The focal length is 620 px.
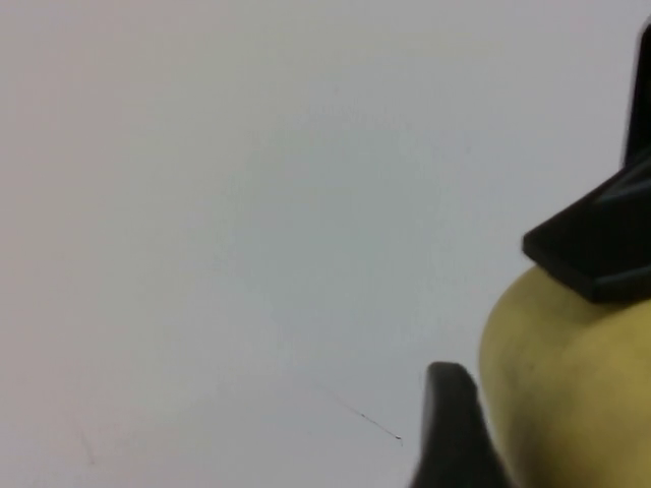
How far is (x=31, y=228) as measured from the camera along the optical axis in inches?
15.81

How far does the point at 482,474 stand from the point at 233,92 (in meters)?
0.412

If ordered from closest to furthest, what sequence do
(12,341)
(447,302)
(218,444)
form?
(12,341), (218,444), (447,302)

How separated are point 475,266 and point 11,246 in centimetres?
37.5

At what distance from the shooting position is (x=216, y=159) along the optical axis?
1.519ft

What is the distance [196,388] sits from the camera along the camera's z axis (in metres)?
0.469

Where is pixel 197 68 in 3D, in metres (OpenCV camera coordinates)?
(-0.092, -0.128, 0.438)

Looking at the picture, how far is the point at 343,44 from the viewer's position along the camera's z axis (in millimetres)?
473

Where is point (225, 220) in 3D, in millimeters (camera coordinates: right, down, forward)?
(-79, -23, 474)

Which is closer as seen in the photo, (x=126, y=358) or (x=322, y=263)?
(x=126, y=358)

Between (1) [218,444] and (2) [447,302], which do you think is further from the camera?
(2) [447,302]

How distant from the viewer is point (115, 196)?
429 mm

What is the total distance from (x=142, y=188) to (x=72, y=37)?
10.6cm

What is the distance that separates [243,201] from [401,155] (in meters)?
0.138

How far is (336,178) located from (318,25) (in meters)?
0.118

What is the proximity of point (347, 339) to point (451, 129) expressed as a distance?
0.653ft

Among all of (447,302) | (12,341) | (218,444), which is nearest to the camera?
(12,341)

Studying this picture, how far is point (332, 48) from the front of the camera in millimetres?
471

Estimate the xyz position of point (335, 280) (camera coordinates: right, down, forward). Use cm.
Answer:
(0.6, 2.6, 52.7)

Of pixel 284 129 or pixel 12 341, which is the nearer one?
pixel 12 341

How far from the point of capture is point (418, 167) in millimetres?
523

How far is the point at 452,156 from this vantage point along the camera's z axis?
1.724ft

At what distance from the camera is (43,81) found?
1.283 feet
